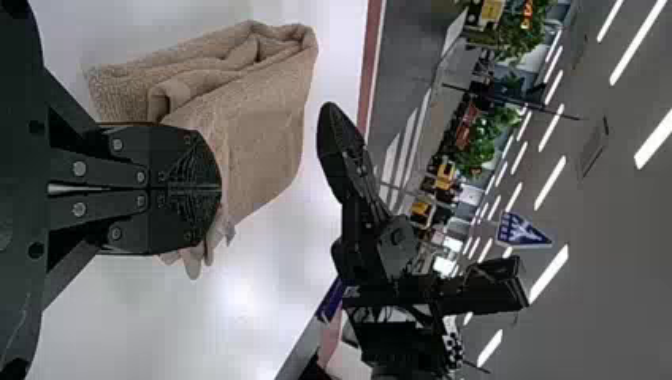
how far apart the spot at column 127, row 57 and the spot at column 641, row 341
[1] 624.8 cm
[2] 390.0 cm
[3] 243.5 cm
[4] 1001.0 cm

2

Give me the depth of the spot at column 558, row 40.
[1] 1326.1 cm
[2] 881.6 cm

2

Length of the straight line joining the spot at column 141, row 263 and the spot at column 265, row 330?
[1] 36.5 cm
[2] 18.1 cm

1

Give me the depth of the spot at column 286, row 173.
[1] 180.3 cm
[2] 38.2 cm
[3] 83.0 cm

2

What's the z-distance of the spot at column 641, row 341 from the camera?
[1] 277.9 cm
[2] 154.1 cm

1

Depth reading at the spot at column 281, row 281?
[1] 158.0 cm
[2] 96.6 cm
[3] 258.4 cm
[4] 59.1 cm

4

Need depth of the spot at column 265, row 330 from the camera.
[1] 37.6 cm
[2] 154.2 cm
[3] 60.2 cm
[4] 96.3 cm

3

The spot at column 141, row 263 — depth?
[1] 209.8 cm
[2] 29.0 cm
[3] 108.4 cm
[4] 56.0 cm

2

